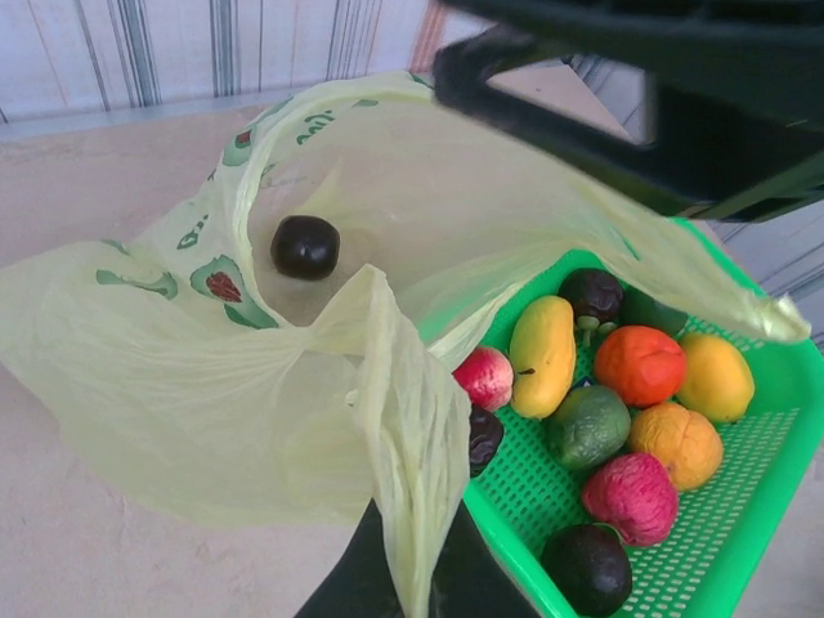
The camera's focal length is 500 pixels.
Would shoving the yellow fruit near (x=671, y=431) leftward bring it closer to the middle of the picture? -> yes
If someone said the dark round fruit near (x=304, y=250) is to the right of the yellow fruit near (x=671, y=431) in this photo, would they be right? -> no
